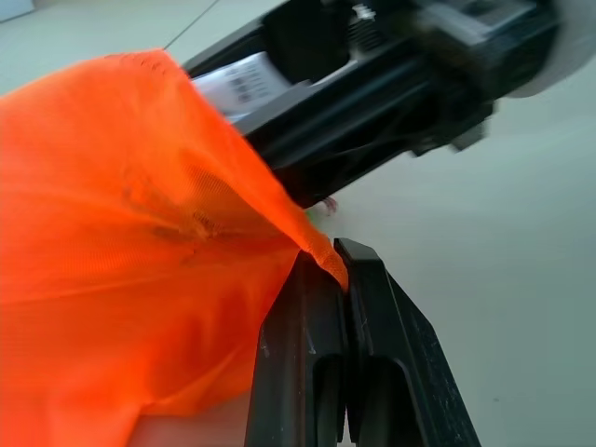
Query: Estimate how far from the lens the spot at (439,62) is. Don't use digits.
Result: eight centimetres
Query: So how far is the spot at (310,58) from the spot at (369,298)? Don't use digits.
Result: eight centimetres
Query: How far does the spot at (310,58) lie from the point of view of this shot? Don't use digits.
Result: eleven centimetres
